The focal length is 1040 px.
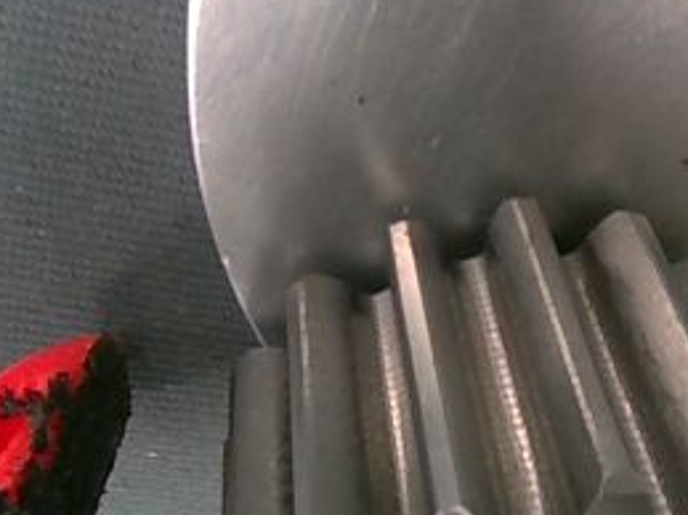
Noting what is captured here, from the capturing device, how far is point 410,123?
0.083 metres

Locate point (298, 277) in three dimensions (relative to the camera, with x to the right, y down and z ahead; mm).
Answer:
(-4, 2, 92)

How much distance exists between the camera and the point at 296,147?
0.084 m

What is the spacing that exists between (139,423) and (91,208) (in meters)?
0.028

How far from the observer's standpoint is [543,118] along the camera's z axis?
8.4 centimetres

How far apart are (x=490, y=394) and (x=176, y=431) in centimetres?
4.5

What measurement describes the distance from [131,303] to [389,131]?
32 millimetres

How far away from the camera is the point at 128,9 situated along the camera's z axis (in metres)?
0.081

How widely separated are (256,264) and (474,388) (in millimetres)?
23

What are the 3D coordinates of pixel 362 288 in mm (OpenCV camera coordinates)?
(2, 3, 94)

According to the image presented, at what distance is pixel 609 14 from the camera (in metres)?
0.078

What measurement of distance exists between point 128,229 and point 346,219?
20 mm

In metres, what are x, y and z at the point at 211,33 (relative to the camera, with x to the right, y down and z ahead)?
(-0.010, -0.017, 0.077)

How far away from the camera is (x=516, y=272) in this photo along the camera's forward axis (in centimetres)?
8.5

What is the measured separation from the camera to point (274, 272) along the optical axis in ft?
0.303

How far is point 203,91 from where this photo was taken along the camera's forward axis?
8.0 cm

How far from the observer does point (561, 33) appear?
7.9 centimetres
